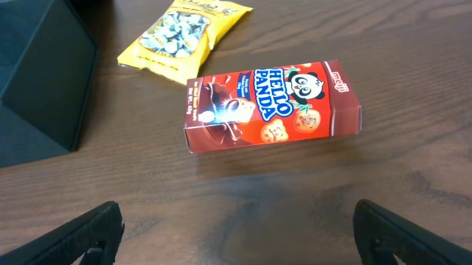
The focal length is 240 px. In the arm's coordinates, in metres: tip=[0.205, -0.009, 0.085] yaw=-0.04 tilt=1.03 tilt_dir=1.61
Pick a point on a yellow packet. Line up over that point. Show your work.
Yellow packet: at (169, 51)
Where the gripper would land: (250, 253)
Error right in the picture: about -0.085 m
Error up in the picture: about 0.210 m
Picture right, in the arm's axes = (cos(yaw), sin(yaw)) = (cos(-0.04), sin(-0.04)) = (0.999, -0.040)
Picture up, in the arm's axes = (-sin(yaw), cos(yaw)) = (0.040, 0.999)
Move = error right * picture right + error up * picture up = -0.085 * (0.999, -0.040) + 0.210 * (0.040, 0.999) = (-0.077, 0.213) m
Goal = tip + move = (0.205, -0.009) + (-0.077, 0.213) = (0.128, 0.204) m
Distance to move = sqrt((-0.077)^2 + 0.213^2) = 0.226 m
Lined up already (within 0.02 m)? 0.226 >= 0.02, so no
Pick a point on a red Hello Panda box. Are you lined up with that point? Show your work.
Red Hello Panda box: at (284, 103)
Where the gripper would land: (250, 253)
Error right in the picture: about 0.033 m
Error up in the picture: about 0.102 m
Picture right, in the arm's axes = (cos(yaw), sin(yaw)) = (cos(-0.04), sin(-0.04)) = (0.999, -0.040)
Picture up, in the arm's axes = (-sin(yaw), cos(yaw)) = (0.040, 0.999)
Move = error right * picture right + error up * picture up = 0.033 * (0.999, -0.040) + 0.102 * (0.040, 0.999) = (0.037, 0.101) m
Goal = tip + move = (0.205, -0.009) + (0.037, 0.101) = (0.242, 0.092) m
Distance to move = sqrt(0.037^2 + 0.101^2) = 0.108 m
Lined up (within 0.02 m)? 0.108 >= 0.02, so no
